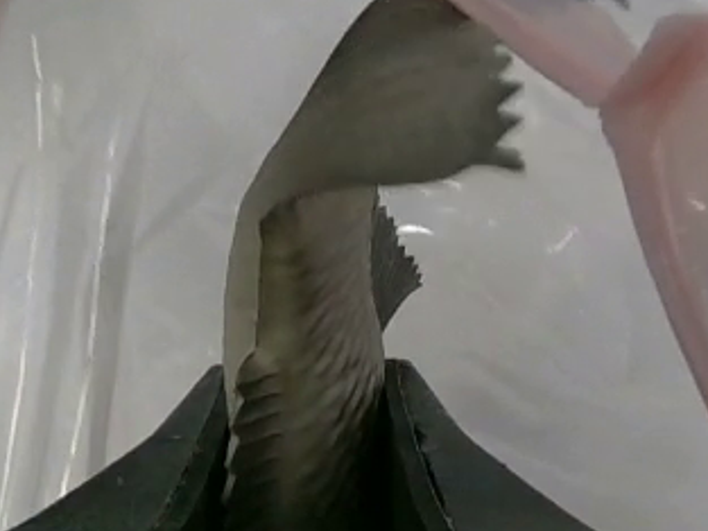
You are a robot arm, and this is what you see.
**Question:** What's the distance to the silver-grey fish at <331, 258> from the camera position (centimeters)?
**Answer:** roughly 10.7 cm

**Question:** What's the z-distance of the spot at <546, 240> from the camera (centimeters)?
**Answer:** roughly 35.5 cm

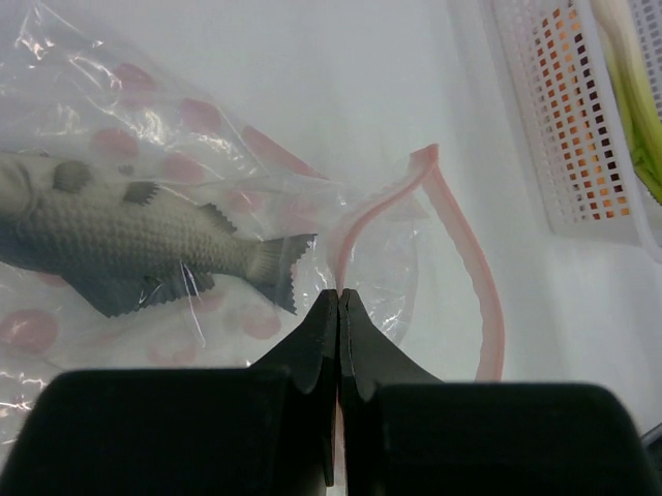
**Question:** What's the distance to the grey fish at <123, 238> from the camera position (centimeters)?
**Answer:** roughly 20.9 cm

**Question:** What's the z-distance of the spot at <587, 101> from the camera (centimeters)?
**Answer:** roughly 35.2 cm

